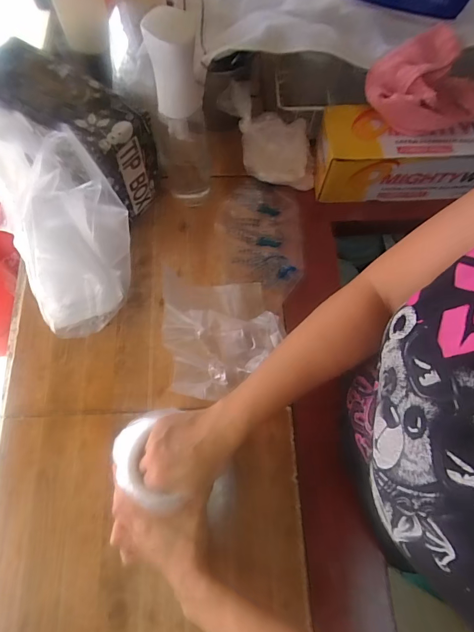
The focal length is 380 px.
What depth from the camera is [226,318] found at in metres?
0.522

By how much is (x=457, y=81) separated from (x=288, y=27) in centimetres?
25.5

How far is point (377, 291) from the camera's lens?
0.373 m

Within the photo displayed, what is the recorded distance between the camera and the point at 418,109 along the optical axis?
1.753 ft

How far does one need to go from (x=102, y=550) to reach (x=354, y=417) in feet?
1.133

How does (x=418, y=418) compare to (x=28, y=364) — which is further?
(x=28, y=364)

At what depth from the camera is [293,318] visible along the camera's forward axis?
582mm

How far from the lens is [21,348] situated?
56.2 centimetres

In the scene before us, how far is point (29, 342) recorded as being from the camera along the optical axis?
0.564 m

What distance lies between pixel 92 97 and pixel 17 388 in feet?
1.333

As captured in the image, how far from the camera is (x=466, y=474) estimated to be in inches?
8.84

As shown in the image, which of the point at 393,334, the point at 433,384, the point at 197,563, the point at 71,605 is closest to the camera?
the point at 433,384

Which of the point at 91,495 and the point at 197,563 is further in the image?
the point at 91,495

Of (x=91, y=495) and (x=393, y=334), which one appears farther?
(x=91, y=495)

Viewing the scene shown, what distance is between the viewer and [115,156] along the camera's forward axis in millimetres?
493

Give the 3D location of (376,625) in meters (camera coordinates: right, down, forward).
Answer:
(0.167, 0.371, 0.458)

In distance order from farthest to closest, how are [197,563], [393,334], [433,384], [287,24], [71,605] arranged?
1. [287,24]
2. [71,605]
3. [197,563]
4. [393,334]
5. [433,384]

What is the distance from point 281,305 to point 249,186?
0.729 feet

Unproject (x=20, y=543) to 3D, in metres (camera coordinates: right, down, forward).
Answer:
(-0.259, 0.271, 0.455)

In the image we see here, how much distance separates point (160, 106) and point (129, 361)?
1.121ft

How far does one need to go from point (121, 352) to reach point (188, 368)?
10.1cm

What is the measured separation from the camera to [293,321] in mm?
580

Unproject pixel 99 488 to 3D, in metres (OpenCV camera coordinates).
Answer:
(-0.175, 0.220, 0.488)
